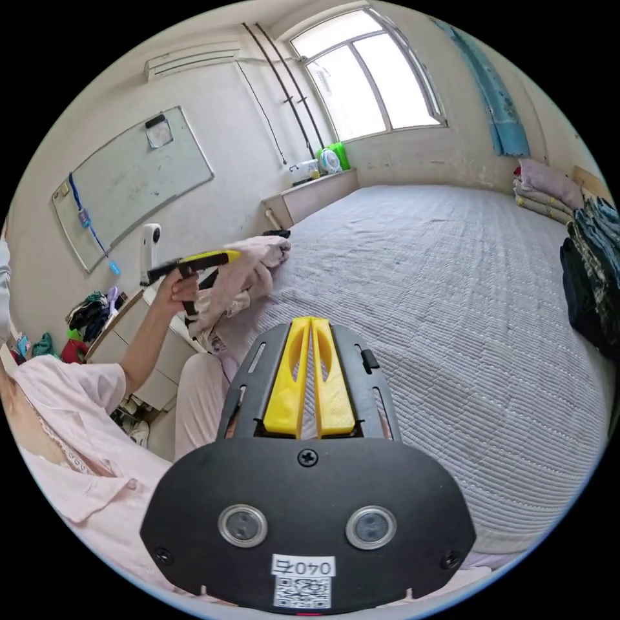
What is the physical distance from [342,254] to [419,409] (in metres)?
0.512

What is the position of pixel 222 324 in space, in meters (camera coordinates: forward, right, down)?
(0.509, -0.271, 0.020)

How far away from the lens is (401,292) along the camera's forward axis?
1.264 ft

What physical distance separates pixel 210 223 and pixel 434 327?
5.227 ft

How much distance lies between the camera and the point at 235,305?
19.80 inches

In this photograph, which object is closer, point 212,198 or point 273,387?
point 273,387

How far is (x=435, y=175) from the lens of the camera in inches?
44.16

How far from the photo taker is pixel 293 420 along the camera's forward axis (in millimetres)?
61

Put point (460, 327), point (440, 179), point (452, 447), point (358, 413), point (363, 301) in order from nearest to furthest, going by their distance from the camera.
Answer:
point (358, 413) < point (452, 447) < point (460, 327) < point (363, 301) < point (440, 179)

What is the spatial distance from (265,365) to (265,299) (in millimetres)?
464

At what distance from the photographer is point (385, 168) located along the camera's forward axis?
4.634ft

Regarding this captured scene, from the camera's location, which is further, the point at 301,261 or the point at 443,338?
the point at 301,261

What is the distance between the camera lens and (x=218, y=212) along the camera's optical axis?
4.012 feet

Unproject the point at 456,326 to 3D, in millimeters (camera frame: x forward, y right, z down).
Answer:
(280, 274, 17)

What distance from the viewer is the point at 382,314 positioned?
359mm

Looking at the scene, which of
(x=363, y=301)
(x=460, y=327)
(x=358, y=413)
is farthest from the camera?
(x=363, y=301)

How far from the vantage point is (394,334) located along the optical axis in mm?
320

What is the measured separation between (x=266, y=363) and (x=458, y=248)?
64.1 centimetres

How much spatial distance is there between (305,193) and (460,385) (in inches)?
64.79

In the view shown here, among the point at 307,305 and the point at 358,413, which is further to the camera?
the point at 307,305

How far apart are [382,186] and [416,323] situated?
5.760 feet

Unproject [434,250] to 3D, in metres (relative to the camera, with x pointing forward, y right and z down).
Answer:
(0.459, 0.373, -0.203)

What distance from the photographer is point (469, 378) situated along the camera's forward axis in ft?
0.704
